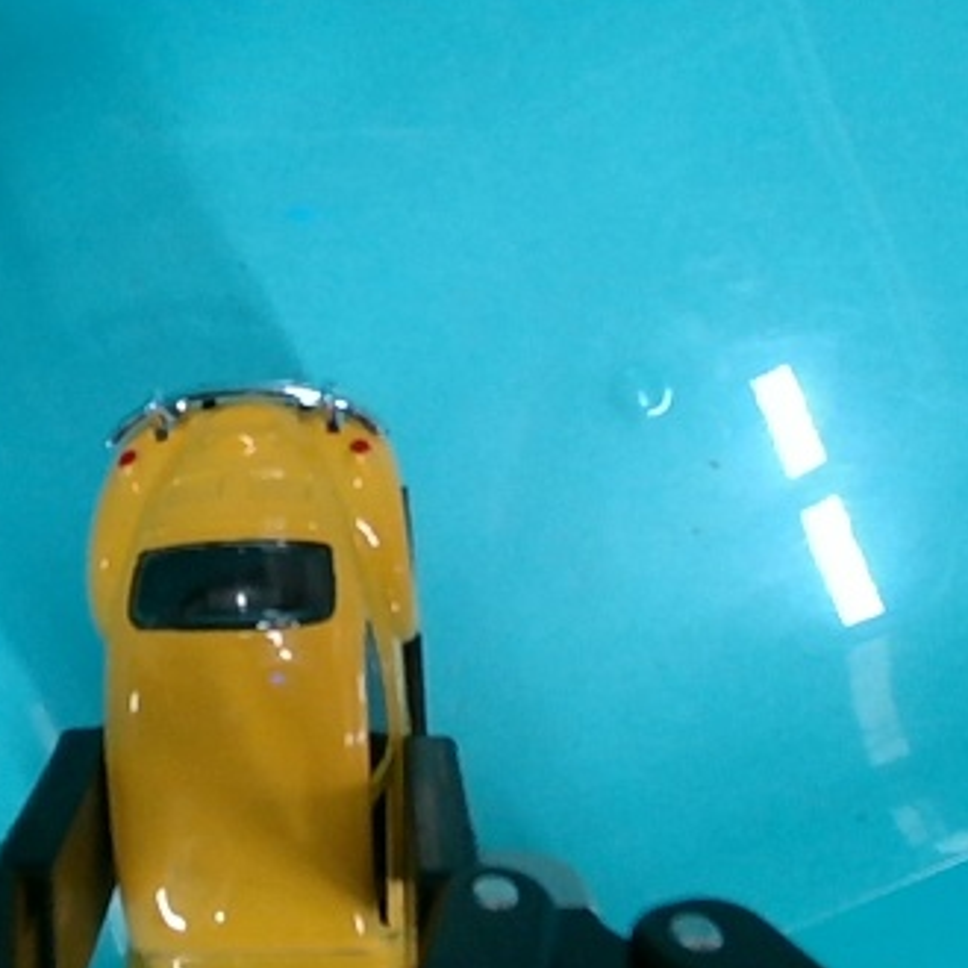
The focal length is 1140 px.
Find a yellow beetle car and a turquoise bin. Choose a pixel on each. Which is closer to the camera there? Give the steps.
Yellow beetle car: pixel (251, 536), depth ≈ 15.0 cm
Turquoise bin: pixel (707, 89), depth ≈ 18.4 cm
Depths: 15.0 < 18.4
Closer: yellow beetle car
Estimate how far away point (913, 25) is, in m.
0.183
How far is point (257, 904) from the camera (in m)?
0.143
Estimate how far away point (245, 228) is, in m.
0.187
